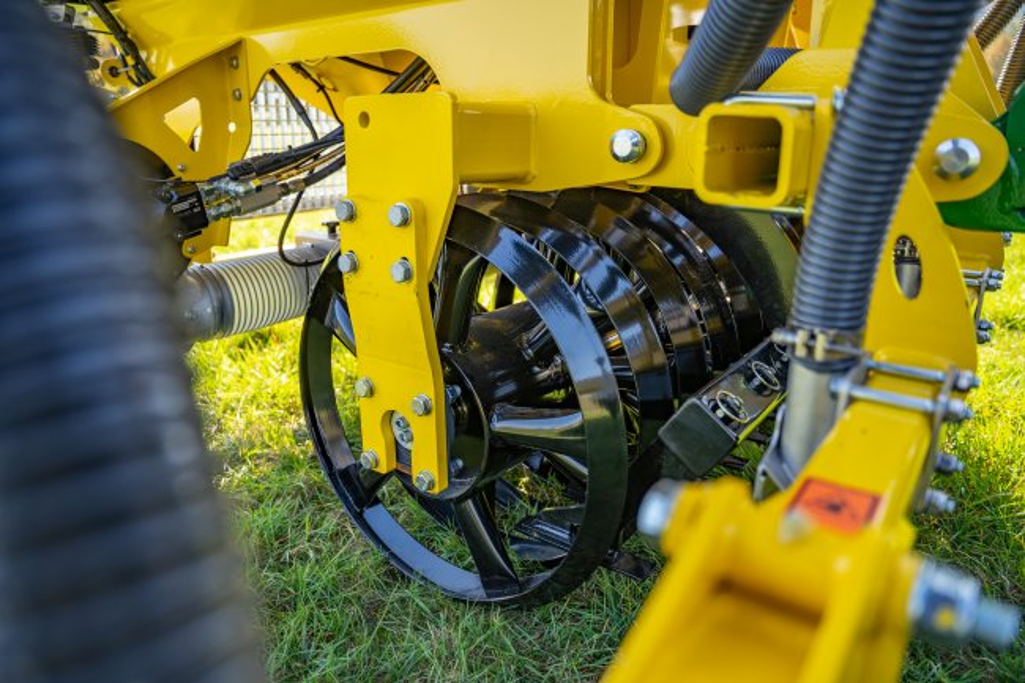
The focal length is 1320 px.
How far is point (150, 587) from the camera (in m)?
0.922
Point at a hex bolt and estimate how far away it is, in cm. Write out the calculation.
Position in the image: (959, 609)
Edges: (912, 587), (1016, 634)
Size in pixels = √((1016 - 912)² + (634 - 587)²) = 114 px
Physical size ≈ 8.0 cm
Depth = focal length · physical size / size in pixels = 1320 · 8.0 / 114 = 92.6 cm
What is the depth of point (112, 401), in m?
0.919
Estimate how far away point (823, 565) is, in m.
0.936
